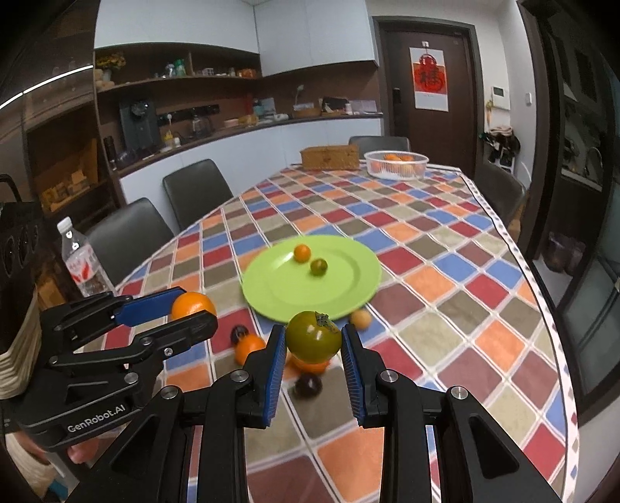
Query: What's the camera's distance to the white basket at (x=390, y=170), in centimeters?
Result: 80.1
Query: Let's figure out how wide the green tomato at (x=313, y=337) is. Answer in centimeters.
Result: 2.8
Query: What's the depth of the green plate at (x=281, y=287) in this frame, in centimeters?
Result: 37.6
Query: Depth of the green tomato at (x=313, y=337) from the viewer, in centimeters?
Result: 11.1
